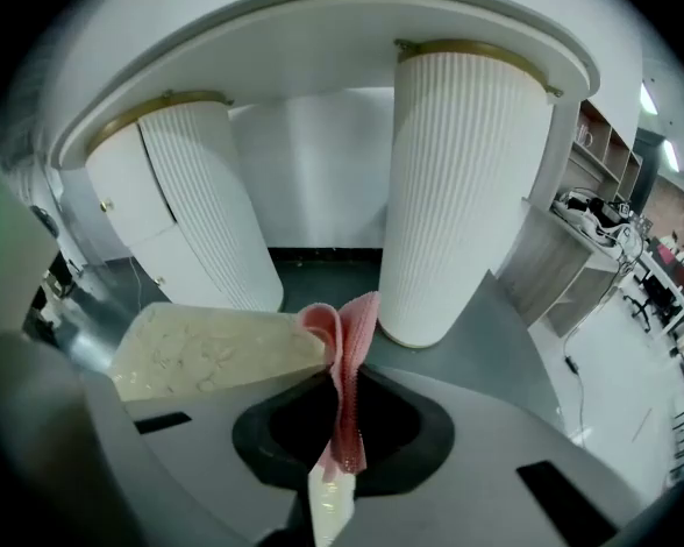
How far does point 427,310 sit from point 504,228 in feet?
0.83

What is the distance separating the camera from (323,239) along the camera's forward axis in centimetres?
83.0

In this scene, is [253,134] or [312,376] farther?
[253,134]

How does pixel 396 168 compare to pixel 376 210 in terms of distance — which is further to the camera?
pixel 376 210

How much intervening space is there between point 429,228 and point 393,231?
0.10m

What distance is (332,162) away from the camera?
1.957ft

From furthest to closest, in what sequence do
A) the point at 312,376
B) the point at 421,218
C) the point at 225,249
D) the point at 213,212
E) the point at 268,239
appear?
the point at 268,239 > the point at 225,249 > the point at 213,212 > the point at 421,218 > the point at 312,376

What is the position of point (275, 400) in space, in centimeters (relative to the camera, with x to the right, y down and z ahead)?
(-2.8, 5.3, 6.1)

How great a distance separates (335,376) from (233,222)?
0.47 meters

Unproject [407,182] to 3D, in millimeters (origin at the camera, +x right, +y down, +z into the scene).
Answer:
(116, -164, 280)

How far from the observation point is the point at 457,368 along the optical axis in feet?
1.53

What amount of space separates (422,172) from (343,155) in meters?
0.45

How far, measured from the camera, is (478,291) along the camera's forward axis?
26.58 inches

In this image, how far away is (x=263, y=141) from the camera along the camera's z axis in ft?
1.79

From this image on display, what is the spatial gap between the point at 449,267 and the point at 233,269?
536mm

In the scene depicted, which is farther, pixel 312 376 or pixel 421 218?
pixel 421 218

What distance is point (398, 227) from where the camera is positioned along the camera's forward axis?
13.96 inches

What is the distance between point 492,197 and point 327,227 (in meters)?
0.66

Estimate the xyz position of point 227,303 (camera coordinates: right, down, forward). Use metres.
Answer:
(-0.339, 0.087, 0.463)

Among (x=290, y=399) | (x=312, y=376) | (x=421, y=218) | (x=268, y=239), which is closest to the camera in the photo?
(x=290, y=399)

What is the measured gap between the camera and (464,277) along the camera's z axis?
0.32m

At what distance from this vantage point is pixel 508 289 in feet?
2.21

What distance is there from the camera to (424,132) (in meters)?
0.20
